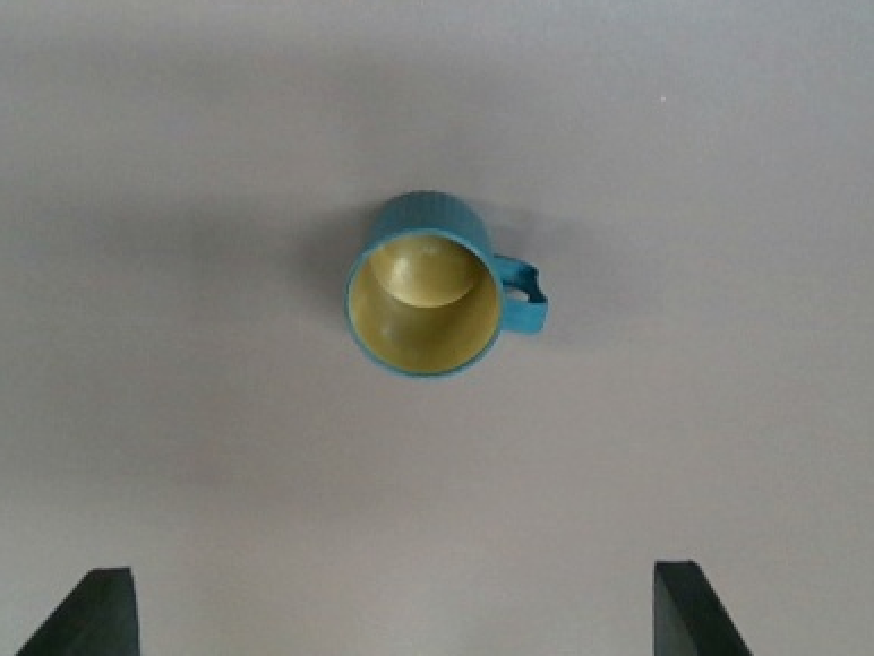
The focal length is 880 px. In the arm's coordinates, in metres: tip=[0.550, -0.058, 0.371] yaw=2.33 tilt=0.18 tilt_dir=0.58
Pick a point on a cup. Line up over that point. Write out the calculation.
Cup: at (431, 297)
Spot straight below the gripper: (449, 180)
Offset right in the picture ≈ -0.012 m
Offset up in the picture ≈ -0.072 m
Picture right, in the arm's axes = (cos(yaw), sin(yaw)) = (cos(2.33), sin(2.33)) = (-0.688, 0.725)
Picture up, in the arm's axes = (-sin(yaw), cos(yaw)) = (-0.725, -0.688)
Move = offset right * picture right + offset up * picture up = -0.012 * (-0.688, 0.725) + (-0.072) * (-0.725, -0.688) = (0.060, 0.041) m
Target = tip + move = (0.550, -0.058) + (0.060, 0.041) = (0.610, -0.017) m
Length of the move = sqrt(0.060^2 + 0.041^2) = 0.073 m
Already lined up (within 0.02 m)? 0.073 >= 0.02, so no
